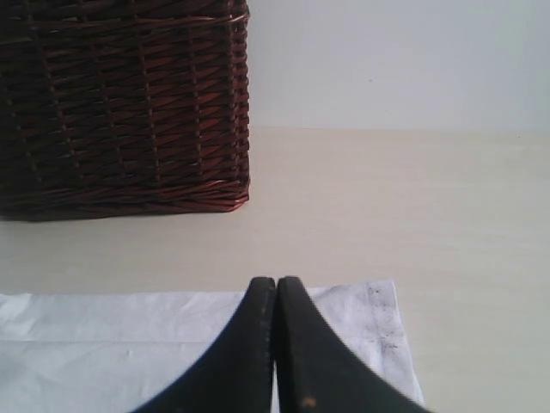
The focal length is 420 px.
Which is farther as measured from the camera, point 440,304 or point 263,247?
point 263,247

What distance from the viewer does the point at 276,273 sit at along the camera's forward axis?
39.7cm

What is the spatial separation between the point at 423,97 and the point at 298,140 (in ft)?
0.65

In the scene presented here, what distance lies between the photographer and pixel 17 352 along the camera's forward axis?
32.2cm

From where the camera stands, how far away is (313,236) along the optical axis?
445 millimetres

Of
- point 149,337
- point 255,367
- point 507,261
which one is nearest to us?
point 255,367

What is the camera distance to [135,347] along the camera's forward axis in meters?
0.33

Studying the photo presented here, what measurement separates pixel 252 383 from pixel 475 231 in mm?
442

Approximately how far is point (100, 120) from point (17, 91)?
73 mm

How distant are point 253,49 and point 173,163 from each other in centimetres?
25.8

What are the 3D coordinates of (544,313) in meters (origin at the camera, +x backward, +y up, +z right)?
(-0.357, -0.104, 0.226)

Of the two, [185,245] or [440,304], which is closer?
[440,304]

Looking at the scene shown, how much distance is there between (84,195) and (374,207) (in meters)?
0.32

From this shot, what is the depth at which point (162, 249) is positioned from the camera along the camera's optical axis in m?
0.42

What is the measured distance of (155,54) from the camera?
383mm

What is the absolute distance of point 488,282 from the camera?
388 mm

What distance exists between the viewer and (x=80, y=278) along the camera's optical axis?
0.39 metres

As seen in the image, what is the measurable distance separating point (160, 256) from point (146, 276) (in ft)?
0.09

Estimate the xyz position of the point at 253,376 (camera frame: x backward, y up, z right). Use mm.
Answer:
(-70, -31, -3)

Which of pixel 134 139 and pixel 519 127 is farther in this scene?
pixel 519 127

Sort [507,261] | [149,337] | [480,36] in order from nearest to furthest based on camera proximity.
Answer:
1. [149,337]
2. [507,261]
3. [480,36]

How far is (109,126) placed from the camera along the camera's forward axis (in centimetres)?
41.7

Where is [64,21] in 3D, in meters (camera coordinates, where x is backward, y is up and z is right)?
(-0.358, 0.140, -0.174)
